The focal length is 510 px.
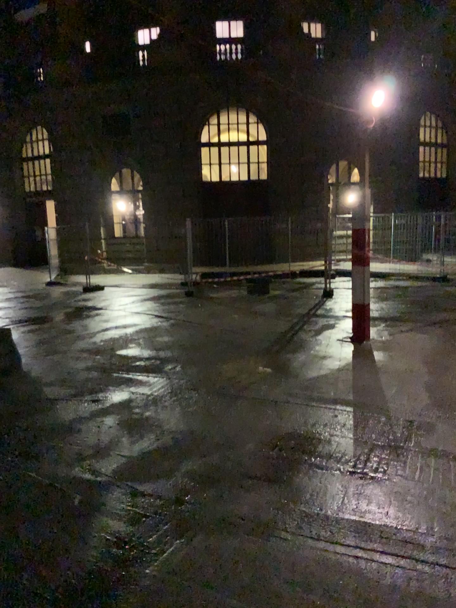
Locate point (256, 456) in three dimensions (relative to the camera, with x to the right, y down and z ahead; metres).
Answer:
(0.19, 1.04, 3.33)

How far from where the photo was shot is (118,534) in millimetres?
2453

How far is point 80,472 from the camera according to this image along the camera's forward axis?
312cm

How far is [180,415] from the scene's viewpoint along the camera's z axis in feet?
13.5

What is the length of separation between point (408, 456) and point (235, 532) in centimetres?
139

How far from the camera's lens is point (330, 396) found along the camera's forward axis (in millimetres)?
4473

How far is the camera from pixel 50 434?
3744 mm

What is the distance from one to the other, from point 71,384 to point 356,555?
341 cm

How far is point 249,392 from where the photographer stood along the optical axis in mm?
4664

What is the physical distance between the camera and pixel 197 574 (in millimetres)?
2152

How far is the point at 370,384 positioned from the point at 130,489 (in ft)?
8.81

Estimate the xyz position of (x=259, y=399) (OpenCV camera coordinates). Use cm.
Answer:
(28, 90, 447)

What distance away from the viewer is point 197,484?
2.96 metres

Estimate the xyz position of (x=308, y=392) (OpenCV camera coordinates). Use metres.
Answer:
(0.74, 0.86, 4.61)

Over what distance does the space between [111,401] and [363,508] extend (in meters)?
2.50

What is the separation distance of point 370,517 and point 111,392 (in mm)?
2807

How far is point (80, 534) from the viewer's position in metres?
2.46
